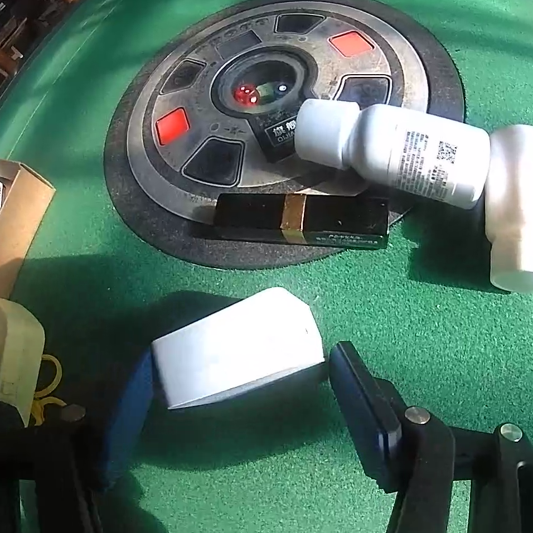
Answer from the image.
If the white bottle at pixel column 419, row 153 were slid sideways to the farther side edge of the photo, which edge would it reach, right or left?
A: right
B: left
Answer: B
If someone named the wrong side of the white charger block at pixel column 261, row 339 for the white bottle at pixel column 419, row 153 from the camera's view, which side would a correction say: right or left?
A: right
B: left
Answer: A
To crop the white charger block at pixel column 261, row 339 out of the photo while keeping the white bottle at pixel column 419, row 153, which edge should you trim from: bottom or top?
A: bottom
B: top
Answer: A
